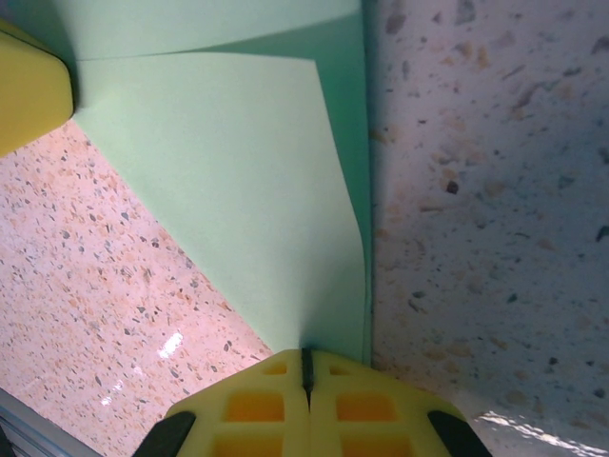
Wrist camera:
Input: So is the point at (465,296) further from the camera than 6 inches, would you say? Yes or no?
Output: No
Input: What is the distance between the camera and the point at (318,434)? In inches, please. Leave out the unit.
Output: 2.2
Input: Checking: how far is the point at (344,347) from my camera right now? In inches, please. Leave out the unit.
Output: 3.3
